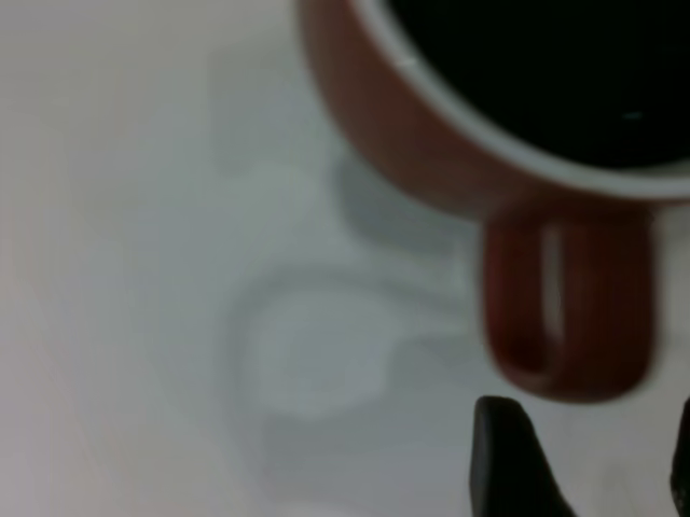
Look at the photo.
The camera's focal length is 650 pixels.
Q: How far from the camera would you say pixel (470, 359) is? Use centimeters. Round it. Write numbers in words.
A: eighteen centimetres
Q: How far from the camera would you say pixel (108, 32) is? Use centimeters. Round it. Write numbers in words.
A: seventeen centimetres
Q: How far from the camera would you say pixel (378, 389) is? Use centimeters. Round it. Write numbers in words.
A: nineteen centimetres
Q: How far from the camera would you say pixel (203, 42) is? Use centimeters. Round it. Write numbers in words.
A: seventeen centimetres
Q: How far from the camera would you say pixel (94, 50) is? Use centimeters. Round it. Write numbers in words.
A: seventeen centimetres
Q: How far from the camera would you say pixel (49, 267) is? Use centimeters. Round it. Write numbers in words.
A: eighteen centimetres
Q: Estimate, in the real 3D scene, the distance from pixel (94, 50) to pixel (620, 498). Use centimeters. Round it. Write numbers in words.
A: nineteen centimetres
